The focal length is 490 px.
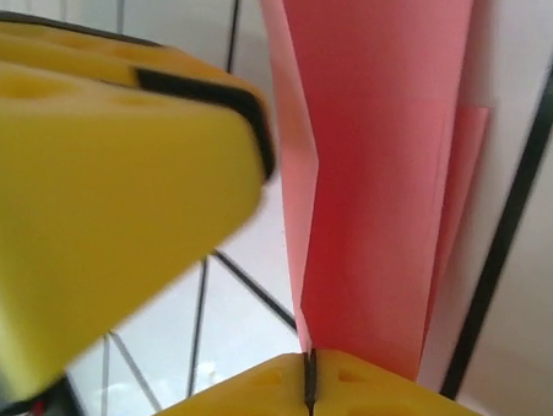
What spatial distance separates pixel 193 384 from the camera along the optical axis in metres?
0.197

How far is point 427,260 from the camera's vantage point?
0.309ft

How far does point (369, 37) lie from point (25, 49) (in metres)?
0.063

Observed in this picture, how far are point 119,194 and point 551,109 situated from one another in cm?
6.7

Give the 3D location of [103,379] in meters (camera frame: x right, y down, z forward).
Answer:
(-0.106, 0.105, 0.303)

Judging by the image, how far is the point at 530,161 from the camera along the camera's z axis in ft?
0.260

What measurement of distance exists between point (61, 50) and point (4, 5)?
0.456 m

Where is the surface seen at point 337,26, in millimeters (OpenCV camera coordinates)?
(13, -39, 102)

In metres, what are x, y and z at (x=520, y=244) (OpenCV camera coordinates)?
(0.043, 0.006, 0.082)

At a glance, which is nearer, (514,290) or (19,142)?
(19,142)

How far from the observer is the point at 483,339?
0.090 m

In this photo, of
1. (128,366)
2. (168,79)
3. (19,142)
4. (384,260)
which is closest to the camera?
(19,142)

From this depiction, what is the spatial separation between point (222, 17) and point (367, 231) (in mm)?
89

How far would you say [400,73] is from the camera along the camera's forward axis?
0.094 m

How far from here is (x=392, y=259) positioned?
0.100 m

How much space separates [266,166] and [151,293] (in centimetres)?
2.4

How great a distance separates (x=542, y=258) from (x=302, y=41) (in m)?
0.066

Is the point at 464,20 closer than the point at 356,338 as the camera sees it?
Yes

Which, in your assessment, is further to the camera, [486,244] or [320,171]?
[320,171]

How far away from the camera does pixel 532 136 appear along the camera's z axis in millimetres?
79

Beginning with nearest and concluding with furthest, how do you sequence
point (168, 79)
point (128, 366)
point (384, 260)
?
point (168, 79), point (384, 260), point (128, 366)

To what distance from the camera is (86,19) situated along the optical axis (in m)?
0.262

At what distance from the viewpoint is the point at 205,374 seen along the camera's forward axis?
187mm
